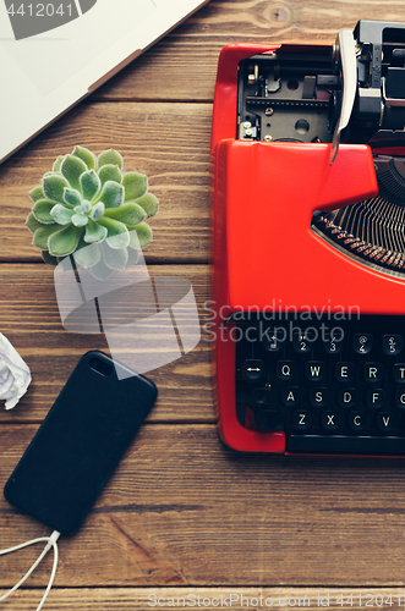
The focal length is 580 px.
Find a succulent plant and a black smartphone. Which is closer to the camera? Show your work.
Succulent plant: at (92, 212), depth ≈ 39.5 cm
Black smartphone: at (80, 441), depth ≈ 49.8 cm
Comparison: 39.5 < 49.8
Closer: succulent plant
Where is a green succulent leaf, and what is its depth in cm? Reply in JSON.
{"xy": [127, 214], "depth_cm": 41.1}
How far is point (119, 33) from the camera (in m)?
0.484
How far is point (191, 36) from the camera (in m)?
0.501
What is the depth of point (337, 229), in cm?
43.6
